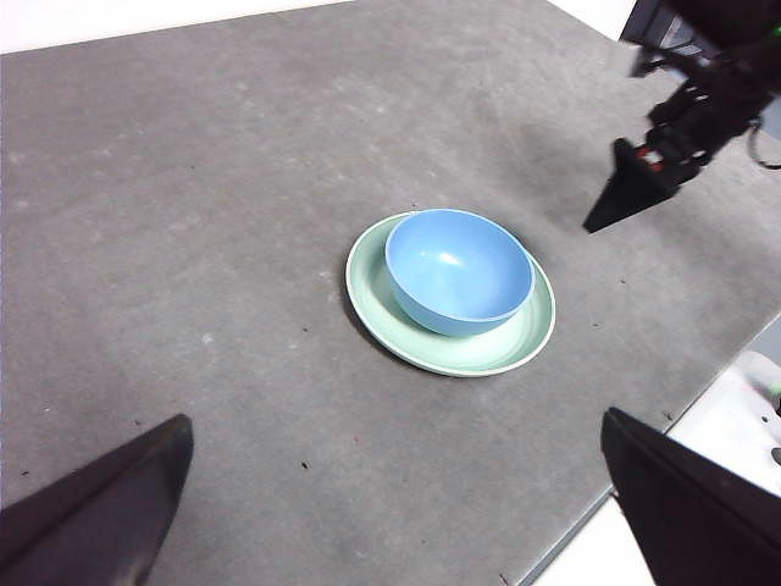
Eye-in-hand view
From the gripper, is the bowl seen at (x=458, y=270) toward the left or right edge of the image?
Right.
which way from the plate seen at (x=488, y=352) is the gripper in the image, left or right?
Left.
